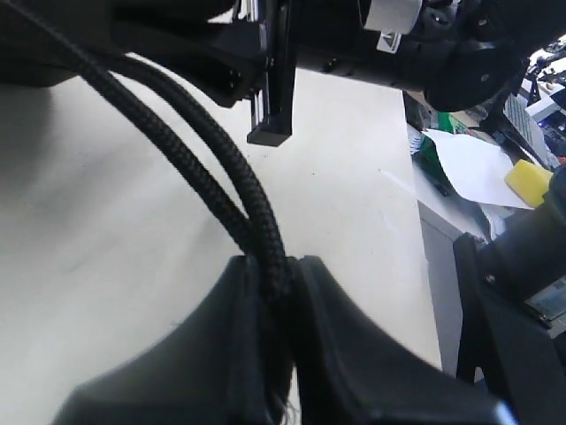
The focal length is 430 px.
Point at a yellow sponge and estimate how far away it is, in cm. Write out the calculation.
Pixel: (526, 181)
Edges: (520, 197), (537, 165)
Size in pixels = √((537 - 520)² + (197 - 165)²) = 36 px
Actual size ≈ 8.3 cm
Depth = focal length · actual size / size in pixels = 430 · 8.3 / 36 = 99.1 cm
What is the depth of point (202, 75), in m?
0.24
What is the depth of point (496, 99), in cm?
119.9
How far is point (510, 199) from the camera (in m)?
0.98
